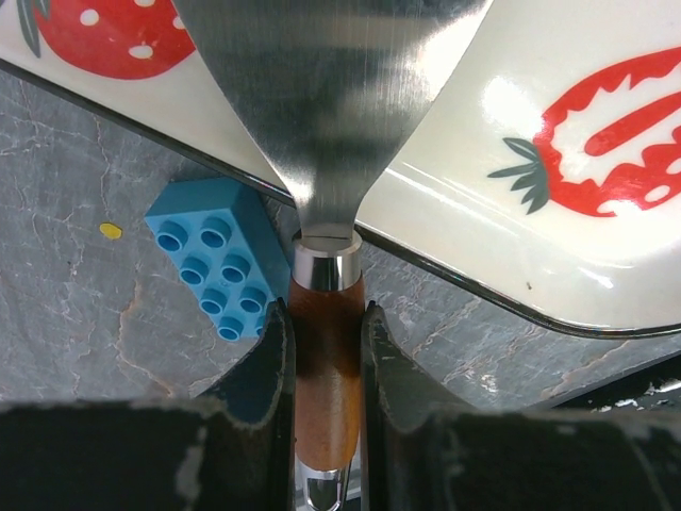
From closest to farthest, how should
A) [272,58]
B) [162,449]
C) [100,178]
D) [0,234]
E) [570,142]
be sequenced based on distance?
[162,449] < [272,58] < [570,142] < [100,178] < [0,234]

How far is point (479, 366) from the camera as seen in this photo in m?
0.206

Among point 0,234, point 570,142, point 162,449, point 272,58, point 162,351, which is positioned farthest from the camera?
point 162,351

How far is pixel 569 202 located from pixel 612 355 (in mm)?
87

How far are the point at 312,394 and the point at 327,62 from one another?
0.292ft

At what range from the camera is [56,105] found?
0.145 metres

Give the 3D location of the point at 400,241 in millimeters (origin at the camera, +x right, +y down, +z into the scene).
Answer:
(20, -5, 154)

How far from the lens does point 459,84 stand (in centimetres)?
11.6

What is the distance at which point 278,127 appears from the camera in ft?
0.343

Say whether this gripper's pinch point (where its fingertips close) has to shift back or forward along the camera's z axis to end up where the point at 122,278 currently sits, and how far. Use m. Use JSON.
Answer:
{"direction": "forward", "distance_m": 0.054}

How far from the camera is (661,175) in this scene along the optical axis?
0.123 m

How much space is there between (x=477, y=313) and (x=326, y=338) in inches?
3.07

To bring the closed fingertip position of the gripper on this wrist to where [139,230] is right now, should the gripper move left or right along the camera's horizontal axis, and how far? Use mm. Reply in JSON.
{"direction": "left", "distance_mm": 76}

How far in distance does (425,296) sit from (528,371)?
0.065 m

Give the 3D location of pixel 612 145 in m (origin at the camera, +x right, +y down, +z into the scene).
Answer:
(0.071, -0.029, 0.120)

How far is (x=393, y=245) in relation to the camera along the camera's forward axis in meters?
0.157

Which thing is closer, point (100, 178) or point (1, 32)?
point (1, 32)

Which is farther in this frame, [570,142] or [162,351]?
[162,351]

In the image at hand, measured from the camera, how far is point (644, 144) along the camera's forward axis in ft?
0.387

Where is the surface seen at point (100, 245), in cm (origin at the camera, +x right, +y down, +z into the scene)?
(-9.9, -0.4, 19.0)

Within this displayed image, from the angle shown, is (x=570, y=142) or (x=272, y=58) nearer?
(x=272, y=58)

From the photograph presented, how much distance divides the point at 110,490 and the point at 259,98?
85 mm

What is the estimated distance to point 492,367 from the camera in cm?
20.5

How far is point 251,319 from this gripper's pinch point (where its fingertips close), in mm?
41

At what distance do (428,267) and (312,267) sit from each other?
0.186 ft

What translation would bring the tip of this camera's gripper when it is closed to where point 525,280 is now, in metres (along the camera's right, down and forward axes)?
(0.065, -0.010, 0.007)

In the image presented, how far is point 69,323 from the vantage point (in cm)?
23.8
